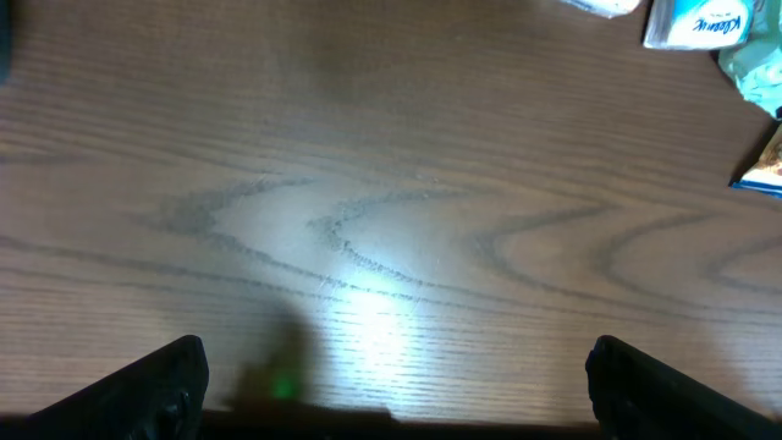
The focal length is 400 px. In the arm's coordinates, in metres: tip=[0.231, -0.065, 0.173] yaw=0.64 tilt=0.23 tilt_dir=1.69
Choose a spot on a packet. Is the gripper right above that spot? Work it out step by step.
Packet: pixel (690, 25)
Where the gripper would land: (361, 200)
Gap right in the image: about 0.194 m
Gap up in the image: about 0.111 m
Image right, in the arm's axes = (cos(yaw), sin(yaw)) = (cos(0.64), sin(0.64)) = (0.802, 0.597)
Image up, in the arm's axes = (-sin(yaw), cos(yaw)) = (-0.597, 0.802)
Move = gap right * image right + gap up * image up = 0.194 * (0.802, 0.597) + 0.111 * (-0.597, 0.802) = (0.089, 0.205) m
Goal = tip + move = (0.231, -0.065) + (0.089, 0.205) = (0.320, 0.140) m
Length of the move = sqrt(0.089^2 + 0.205^2) = 0.223 m
Lined up (within 0.02 m)? 0.223 >= 0.02, so no
